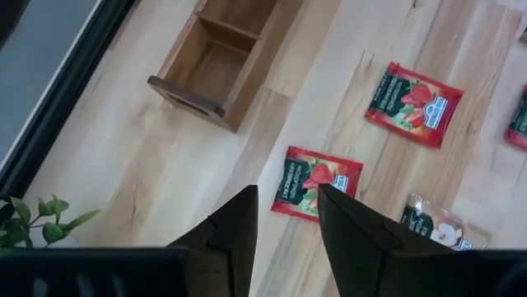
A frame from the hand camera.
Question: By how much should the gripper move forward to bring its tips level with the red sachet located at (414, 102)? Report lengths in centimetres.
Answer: About 16.5 cm, forward only.

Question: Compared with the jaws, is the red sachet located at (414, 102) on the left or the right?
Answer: That's right.

